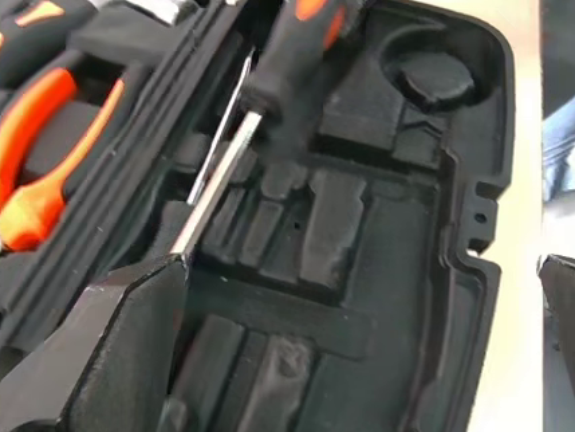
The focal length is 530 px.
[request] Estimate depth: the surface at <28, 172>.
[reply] 0.226 m
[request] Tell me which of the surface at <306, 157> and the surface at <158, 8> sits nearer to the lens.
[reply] the surface at <306, 157>
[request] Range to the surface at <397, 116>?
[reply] 0.233 m
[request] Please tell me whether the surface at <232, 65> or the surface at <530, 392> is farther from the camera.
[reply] the surface at <232, 65>
